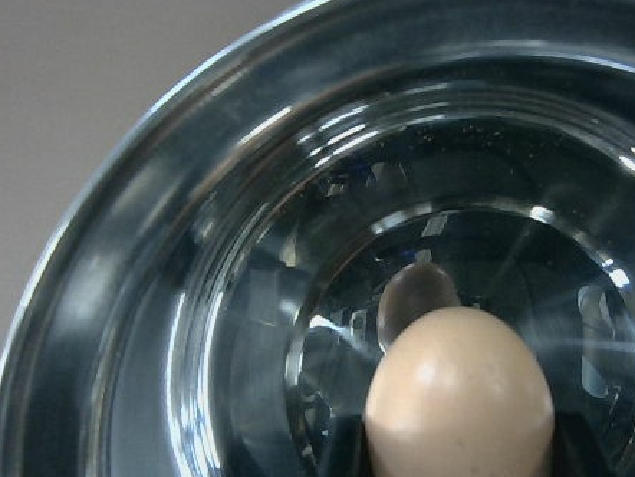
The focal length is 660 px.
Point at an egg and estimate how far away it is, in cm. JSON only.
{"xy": [460, 407], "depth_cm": 15.4}
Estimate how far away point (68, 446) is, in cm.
15.9
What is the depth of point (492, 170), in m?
0.246
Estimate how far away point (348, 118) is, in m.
0.202
